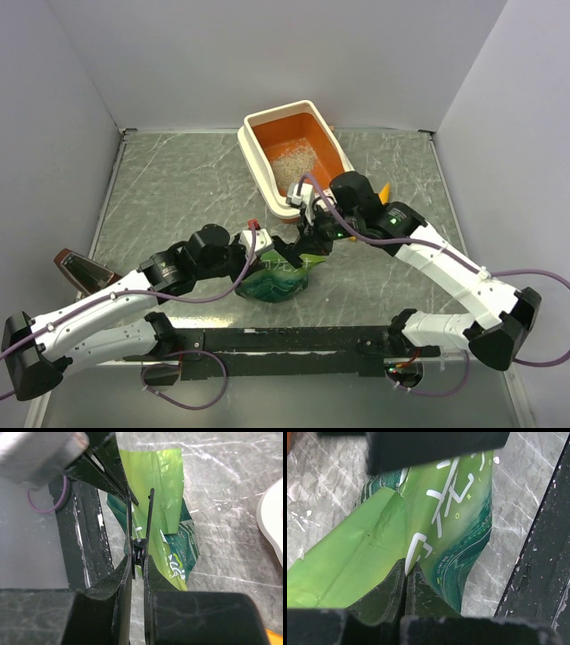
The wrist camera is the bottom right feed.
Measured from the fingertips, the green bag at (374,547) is 4.0 cm away.
